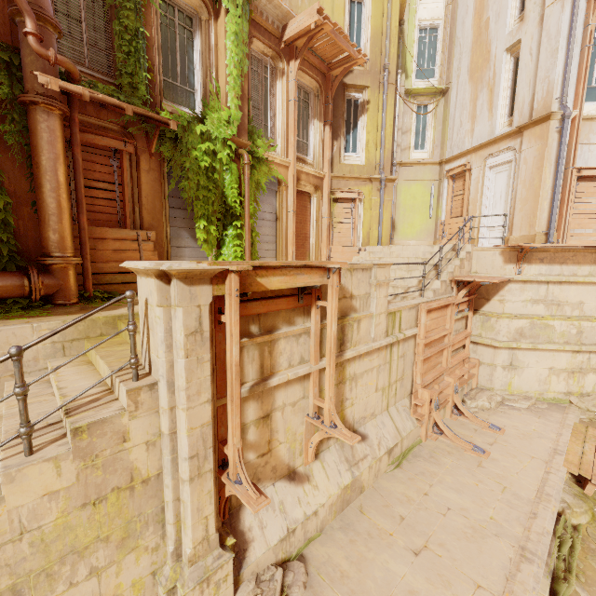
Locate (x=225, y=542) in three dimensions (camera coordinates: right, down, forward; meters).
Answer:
(-0.94, 3.17, 3.87)

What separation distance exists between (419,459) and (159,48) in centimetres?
1202

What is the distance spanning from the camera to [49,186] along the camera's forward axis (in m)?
5.48

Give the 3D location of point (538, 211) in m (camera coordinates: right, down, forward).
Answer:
(8.85, -3.17, 10.95)

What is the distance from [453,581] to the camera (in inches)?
172

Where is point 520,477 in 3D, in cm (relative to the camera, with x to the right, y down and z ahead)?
(482, 389, 647)

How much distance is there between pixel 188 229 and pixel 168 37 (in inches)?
199

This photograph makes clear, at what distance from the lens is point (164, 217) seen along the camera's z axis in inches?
318

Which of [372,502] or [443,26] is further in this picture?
[443,26]

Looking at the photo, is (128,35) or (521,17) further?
(521,17)

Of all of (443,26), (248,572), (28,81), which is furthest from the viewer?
(443,26)

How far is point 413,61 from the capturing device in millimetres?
15719

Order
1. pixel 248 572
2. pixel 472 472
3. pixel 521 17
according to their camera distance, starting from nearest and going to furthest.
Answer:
pixel 248 572 < pixel 472 472 < pixel 521 17

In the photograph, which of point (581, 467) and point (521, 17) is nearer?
point (581, 467)

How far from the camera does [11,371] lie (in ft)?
13.8

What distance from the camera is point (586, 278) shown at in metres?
9.19

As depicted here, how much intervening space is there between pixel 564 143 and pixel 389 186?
594cm

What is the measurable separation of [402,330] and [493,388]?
5.43m

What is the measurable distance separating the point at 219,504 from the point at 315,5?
13.0 meters

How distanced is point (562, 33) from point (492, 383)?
12241 millimetres

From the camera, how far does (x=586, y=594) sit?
4.95 meters

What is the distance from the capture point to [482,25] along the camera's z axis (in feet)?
44.2

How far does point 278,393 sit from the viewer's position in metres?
4.65
